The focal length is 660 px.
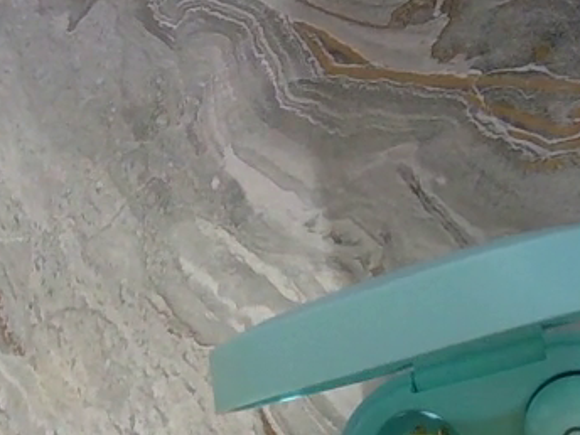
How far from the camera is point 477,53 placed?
0.121m

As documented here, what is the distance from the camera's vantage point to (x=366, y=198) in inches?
5.06

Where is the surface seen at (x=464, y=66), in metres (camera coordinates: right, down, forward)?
(0.033, -0.028, 0.122)

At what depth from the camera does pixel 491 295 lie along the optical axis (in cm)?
6.1

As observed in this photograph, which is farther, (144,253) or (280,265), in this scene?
(144,253)

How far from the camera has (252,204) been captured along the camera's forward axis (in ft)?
0.471

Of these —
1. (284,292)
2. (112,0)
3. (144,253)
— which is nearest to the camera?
(284,292)

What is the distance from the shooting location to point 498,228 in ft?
0.372

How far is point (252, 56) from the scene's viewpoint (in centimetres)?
15.0

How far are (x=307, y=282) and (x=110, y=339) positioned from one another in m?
0.056

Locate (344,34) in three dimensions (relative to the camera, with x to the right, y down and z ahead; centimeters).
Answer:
(1.2, -3.8, 13.8)

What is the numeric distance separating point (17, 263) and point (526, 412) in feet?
0.471

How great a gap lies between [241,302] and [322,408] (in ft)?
0.094

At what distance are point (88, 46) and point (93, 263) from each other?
0.197ft

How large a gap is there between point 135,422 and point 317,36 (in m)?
0.095

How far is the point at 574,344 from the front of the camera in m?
0.088

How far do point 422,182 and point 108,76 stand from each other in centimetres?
9.4

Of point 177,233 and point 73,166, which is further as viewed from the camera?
point 73,166

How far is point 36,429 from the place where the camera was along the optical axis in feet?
0.554

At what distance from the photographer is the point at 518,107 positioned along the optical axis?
11.5 centimetres

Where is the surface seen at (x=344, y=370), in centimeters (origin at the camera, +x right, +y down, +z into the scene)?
(0.6, 1.6, 6.7)

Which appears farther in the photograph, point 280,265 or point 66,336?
point 66,336

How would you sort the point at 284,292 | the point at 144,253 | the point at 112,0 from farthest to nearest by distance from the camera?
the point at 112,0 → the point at 144,253 → the point at 284,292
